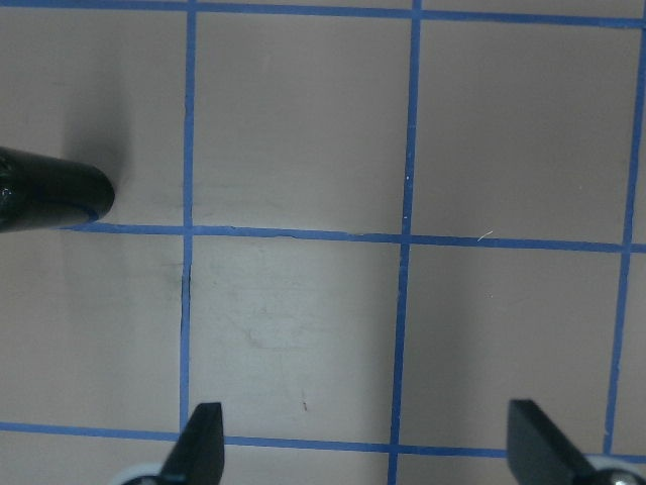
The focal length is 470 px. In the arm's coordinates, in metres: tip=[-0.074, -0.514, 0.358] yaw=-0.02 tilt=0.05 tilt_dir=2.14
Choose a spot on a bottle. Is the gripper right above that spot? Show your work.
Bottle: at (45, 191)
Going straight down, the gripper lands at: (347, 276)
Error right in the image ≈ -0.258 m
Error up in the image ≈ 0.092 m
Image right, in the arm's axes = (cos(yaw), sin(yaw)) = (cos(-0.02), sin(-0.02)) = (1.000, -0.020)
Image up, in the arm's axes = (-sin(yaw), cos(yaw)) = (0.020, 1.000)
Move = error right * image right + error up * image up = -0.258 * (1.000, -0.020) + 0.092 * (0.020, 1.000) = (-0.256, 0.097) m
Goal = tip + move = (-0.074, -0.514) + (-0.256, 0.097) = (-0.330, -0.417) m
Distance to move = sqrt((-0.256)^2 + 0.097^2) = 0.274 m
Lined up (within 0.02 m)? 0.274 >= 0.02, so no
